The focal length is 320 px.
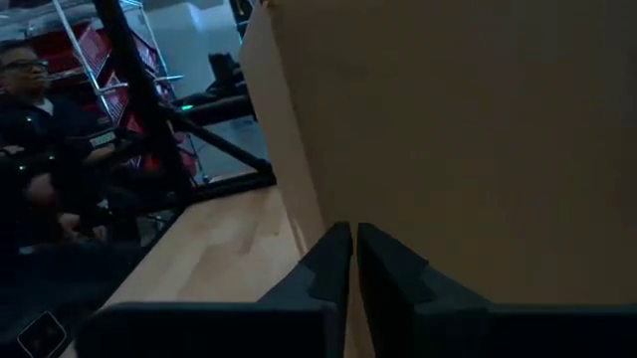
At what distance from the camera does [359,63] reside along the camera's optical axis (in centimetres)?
12.7

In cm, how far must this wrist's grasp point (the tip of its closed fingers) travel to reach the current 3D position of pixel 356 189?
3.1

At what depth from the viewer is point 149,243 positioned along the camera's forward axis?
0.620 m

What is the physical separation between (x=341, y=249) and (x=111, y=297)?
0.518 m

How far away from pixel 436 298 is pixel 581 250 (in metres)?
0.143

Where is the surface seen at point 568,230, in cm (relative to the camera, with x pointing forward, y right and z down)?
(15.0, 11.8, 2.4)

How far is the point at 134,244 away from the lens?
0.632m

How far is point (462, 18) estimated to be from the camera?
128mm

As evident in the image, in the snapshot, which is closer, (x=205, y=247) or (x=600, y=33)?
(x=600, y=33)

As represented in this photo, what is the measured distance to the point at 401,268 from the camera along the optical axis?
7.0 centimetres

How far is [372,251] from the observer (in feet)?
0.263

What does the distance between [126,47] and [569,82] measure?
2.497 feet

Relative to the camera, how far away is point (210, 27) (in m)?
2.777

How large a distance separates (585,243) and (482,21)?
0.379 feet

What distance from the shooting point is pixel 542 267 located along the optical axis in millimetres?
153

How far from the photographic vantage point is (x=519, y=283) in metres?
0.154

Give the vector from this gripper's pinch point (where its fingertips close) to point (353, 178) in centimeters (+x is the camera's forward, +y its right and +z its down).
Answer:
(2.6, 0.4, -1.9)

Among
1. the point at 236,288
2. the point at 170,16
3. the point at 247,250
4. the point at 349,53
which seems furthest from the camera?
the point at 170,16

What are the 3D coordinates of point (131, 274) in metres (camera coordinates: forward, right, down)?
(0.517, -0.304, 0.154)

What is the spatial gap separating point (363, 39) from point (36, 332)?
463 mm

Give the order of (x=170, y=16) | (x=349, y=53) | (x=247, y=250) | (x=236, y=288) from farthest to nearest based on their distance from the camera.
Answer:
(x=170, y=16) → (x=247, y=250) → (x=236, y=288) → (x=349, y=53)

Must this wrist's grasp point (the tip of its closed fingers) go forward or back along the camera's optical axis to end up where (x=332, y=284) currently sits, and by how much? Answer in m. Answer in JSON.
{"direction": "back", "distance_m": 0.047}

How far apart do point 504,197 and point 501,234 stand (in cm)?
1.8

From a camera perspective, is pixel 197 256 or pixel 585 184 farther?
pixel 197 256

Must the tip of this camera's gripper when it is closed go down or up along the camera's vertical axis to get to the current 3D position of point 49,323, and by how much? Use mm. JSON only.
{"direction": "down", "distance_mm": 149}

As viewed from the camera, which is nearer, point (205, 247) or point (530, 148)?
point (530, 148)

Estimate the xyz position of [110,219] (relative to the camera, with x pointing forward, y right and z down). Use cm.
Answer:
(78.9, -51.5, 9.7)
